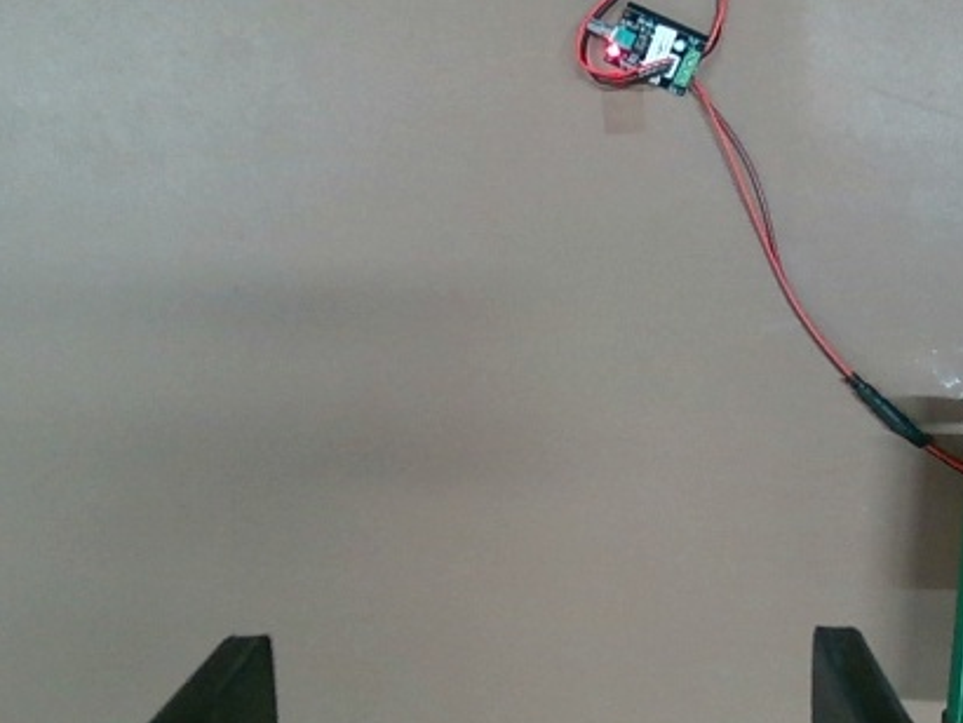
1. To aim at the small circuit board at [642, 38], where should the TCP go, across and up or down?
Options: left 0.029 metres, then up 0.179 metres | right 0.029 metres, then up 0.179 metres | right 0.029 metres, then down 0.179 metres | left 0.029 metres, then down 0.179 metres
right 0.029 metres, then up 0.179 metres
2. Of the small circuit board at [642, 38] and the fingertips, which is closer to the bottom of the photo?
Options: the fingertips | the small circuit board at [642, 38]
the fingertips
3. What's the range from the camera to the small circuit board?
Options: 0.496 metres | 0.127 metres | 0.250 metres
0.496 metres
